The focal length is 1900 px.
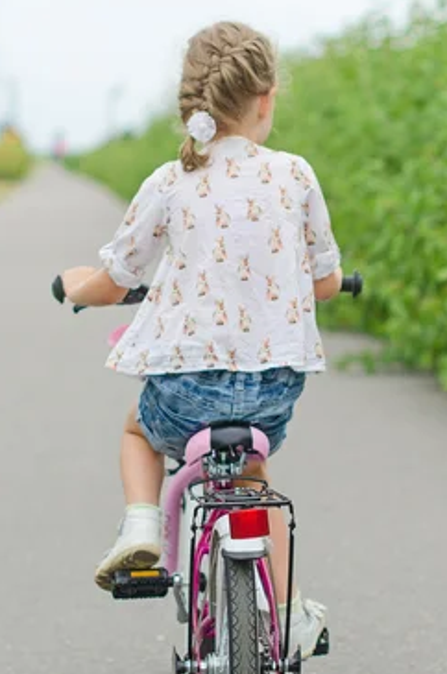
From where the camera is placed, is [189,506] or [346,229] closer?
[189,506]

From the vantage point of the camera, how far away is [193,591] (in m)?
4.22

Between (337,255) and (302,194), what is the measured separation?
176 millimetres

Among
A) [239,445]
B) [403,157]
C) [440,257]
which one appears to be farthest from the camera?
[403,157]

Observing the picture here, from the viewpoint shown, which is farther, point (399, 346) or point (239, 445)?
point (399, 346)

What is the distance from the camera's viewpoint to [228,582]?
3.97 meters

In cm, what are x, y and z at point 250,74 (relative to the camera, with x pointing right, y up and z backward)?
(6, 57, -417)

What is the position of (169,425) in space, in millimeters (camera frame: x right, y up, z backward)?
(-123, -200, -4291)

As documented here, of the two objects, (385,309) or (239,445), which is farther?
(385,309)

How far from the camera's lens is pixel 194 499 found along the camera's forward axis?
163 inches

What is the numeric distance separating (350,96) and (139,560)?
9.66 m

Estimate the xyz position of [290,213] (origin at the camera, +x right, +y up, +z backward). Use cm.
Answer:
(15, 28, -425)

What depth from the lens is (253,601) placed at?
3.95 metres

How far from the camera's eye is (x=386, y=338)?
42.1 ft

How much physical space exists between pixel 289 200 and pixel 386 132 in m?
7.91

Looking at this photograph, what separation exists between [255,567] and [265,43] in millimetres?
1156

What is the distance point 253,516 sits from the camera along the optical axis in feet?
13.1

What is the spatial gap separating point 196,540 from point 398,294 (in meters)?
6.70

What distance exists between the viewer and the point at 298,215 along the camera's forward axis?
14.0 feet

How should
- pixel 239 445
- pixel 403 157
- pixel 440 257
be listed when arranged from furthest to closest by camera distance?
1. pixel 403 157
2. pixel 440 257
3. pixel 239 445

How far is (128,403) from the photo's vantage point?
1034 cm

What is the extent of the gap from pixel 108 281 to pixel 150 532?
578 millimetres

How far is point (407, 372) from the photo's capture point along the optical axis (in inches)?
458
